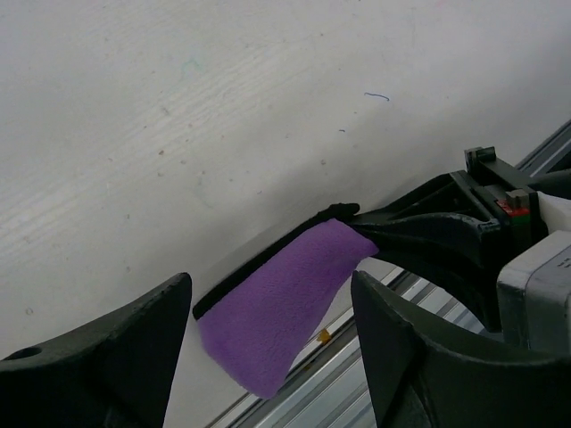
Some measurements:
Operator: Does the small soft purple microfibre towel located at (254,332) appear on the left or right relative to the tool tip?
Robot: The answer is left.
Operator: What forward advance puts the fingertips level with the small soft purple microfibre towel?
Robot: Estimated 1.4 cm.
